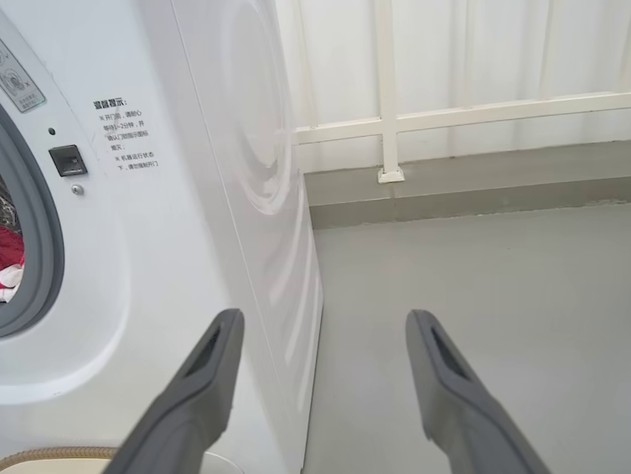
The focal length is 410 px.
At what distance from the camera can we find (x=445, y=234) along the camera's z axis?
1.01m

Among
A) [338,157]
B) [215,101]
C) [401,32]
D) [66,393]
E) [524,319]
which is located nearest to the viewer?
[215,101]

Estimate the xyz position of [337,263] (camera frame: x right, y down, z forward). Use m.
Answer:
(0.053, 0.065, 0.970)

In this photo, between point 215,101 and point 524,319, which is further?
point 524,319

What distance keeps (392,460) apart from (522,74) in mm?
995

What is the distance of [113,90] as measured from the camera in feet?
0.86

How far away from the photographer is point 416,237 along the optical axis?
101.2 cm

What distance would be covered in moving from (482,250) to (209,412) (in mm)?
942

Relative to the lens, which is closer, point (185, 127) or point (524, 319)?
point (185, 127)

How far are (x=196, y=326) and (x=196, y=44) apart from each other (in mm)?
228

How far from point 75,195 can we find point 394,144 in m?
0.93

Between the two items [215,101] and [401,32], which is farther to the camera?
[401,32]

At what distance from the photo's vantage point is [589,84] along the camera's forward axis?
1.06 m

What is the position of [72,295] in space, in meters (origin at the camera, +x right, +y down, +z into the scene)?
(-0.228, 0.055, 0.378)

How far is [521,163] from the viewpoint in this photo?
112.9 centimetres

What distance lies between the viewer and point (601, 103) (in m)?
1.05

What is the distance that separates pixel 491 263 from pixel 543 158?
1.470 feet

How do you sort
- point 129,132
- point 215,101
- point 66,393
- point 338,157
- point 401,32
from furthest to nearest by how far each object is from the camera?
point 338,157 → point 401,32 → point 66,393 → point 215,101 → point 129,132

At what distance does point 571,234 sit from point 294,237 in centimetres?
69.1

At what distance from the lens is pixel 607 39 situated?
100.0 cm

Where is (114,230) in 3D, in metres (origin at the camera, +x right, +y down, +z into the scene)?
(-0.164, -0.005, 0.332)

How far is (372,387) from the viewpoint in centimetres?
65.5

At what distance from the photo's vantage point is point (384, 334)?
2.469 feet
